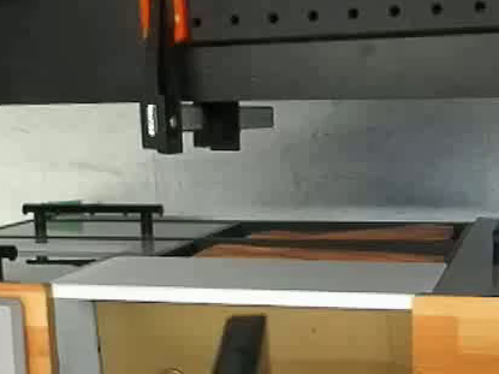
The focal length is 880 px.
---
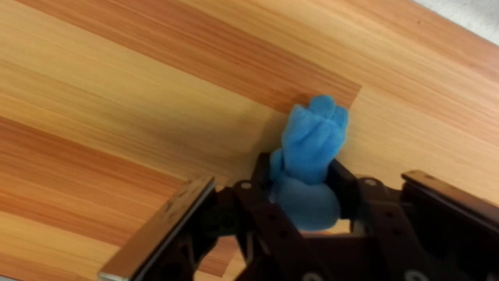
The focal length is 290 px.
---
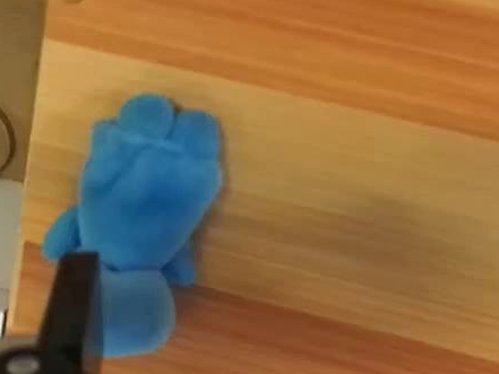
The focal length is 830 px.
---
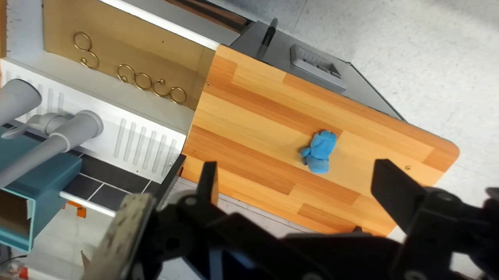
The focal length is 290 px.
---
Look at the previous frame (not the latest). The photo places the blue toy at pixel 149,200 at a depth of 218 millimeters.
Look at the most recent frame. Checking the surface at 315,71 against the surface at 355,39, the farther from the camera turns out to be the surface at 355,39.
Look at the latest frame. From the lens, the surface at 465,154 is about 1059 millimeters away.
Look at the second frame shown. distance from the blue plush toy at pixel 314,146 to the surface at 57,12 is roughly 145 millimeters
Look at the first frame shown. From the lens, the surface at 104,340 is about 896 millimeters away.
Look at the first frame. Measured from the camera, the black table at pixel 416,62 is 705 millimeters away.
